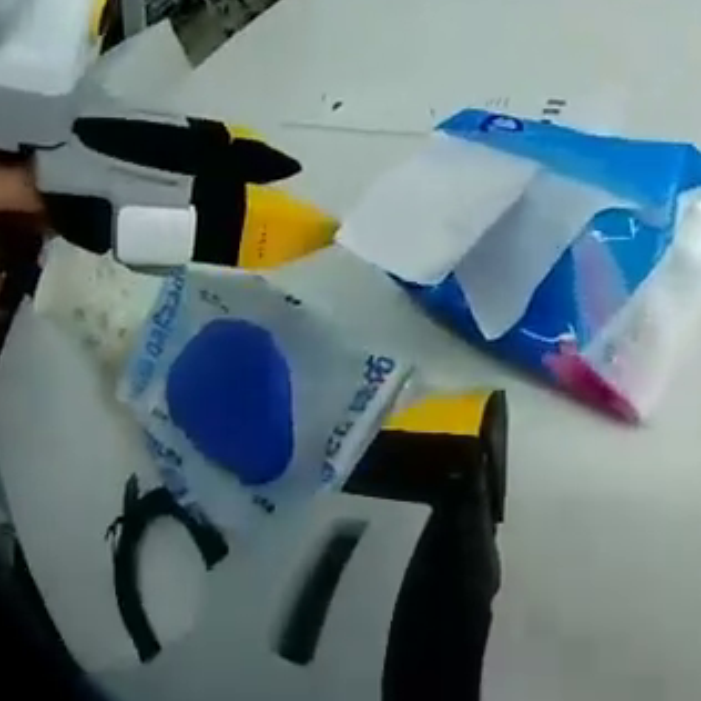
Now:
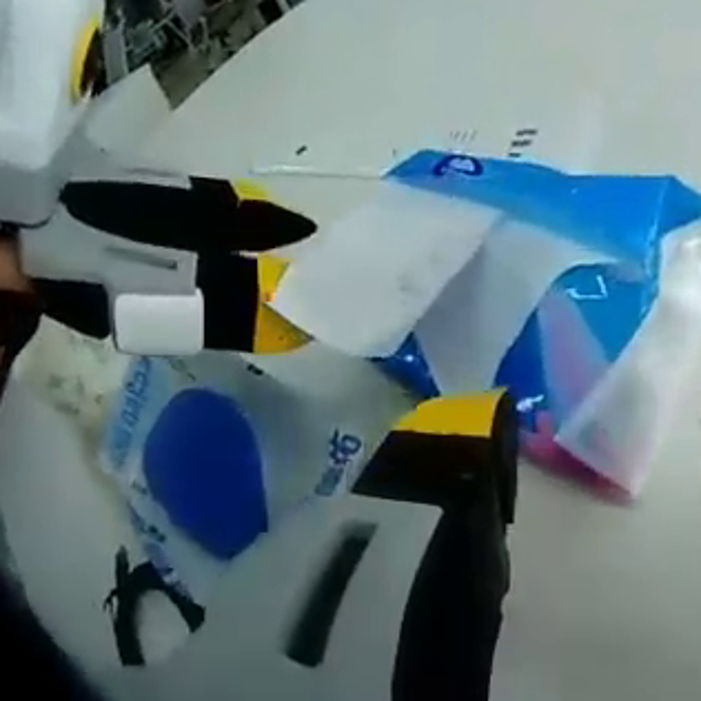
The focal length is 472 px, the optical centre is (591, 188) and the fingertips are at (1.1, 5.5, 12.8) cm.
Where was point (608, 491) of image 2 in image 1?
[622, 411]
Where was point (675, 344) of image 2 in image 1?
[685, 291]
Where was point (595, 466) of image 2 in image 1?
[612, 386]
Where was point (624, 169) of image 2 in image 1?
[648, 136]
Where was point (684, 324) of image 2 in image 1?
[694, 275]
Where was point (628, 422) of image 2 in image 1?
[642, 353]
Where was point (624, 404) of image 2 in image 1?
[639, 336]
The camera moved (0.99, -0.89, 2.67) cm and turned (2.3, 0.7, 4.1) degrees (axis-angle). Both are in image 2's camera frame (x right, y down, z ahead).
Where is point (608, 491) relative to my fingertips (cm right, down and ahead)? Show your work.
Match in image 1: (622, 411)
Lens distortion: too large to triangulate
Depth by eye ≈ 13.5 cm
Right of the camera ≈ 0.6 cm
Down from the camera ≈ 10.2 cm
Offset = (right, down, depth) - fingertips = (0.6, 10.2, 13.5) - (1.1, 5.5, 12.8) = (-0.5, 4.7, 0.7) cm
Between the fingers? no
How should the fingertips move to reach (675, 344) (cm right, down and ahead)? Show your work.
Match in image 1: (685, 291)
Lens distortion: too large to triangulate
Depth by eye ≈ 16.2 cm
Right of the camera ≈ 3.0 cm
Down from the camera ≈ 5.6 cm
Offset = (right, down, depth) - fingertips = (3.0, 5.6, 16.2) - (1.1, 5.5, 12.8) = (1.9, 0.1, 3.4) cm
Between the fingers? no
